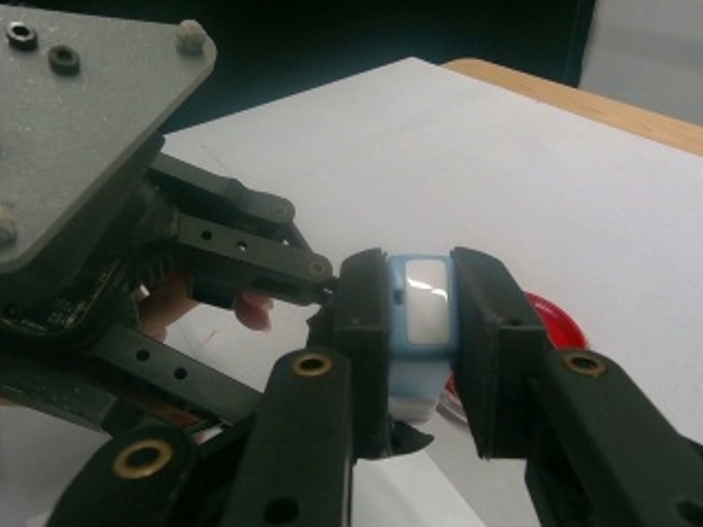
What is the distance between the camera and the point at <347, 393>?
~8 cm

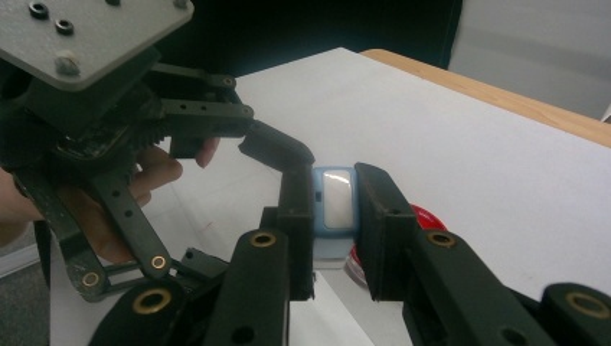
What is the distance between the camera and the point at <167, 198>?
~30 cm

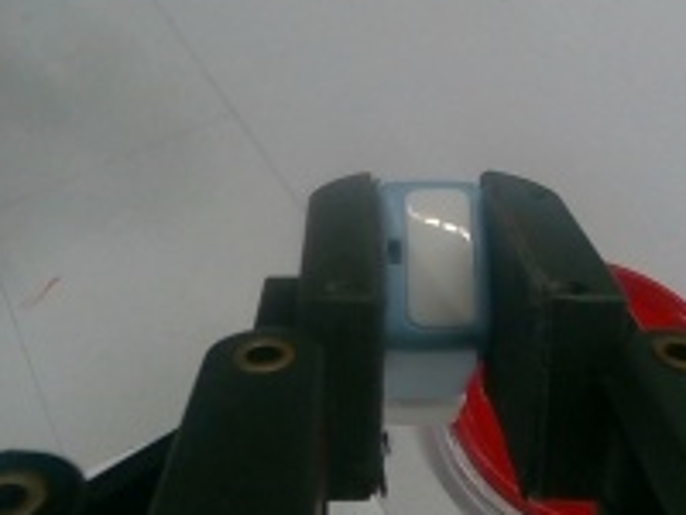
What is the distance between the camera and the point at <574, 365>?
~8 cm

